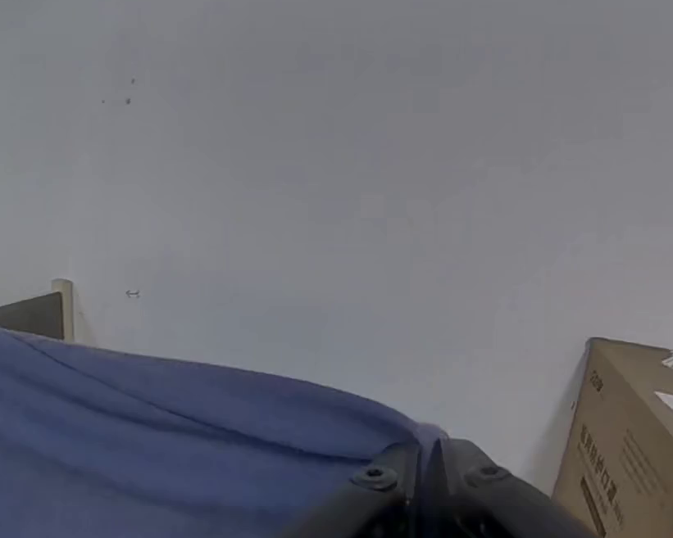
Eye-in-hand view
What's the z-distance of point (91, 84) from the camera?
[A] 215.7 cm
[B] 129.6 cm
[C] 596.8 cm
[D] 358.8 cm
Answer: B
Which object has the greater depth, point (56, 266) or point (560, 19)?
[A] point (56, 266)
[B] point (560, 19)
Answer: A
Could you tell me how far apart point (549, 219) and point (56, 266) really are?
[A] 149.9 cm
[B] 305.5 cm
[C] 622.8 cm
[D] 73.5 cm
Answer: A
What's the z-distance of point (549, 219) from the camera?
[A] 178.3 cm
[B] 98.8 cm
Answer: B
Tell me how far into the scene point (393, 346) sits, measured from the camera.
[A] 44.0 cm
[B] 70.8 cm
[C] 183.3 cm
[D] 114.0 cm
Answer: D
